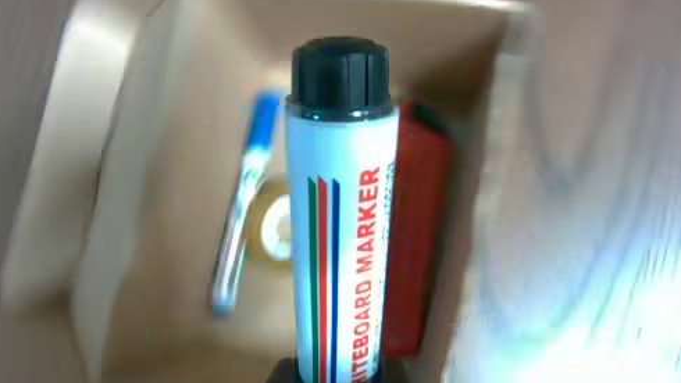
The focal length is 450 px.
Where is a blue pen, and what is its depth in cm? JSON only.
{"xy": [243, 193], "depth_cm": 28.0}
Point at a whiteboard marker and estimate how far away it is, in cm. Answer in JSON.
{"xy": [345, 210], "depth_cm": 6.3}
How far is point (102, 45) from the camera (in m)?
0.313
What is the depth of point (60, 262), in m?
0.311
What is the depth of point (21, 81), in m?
0.328
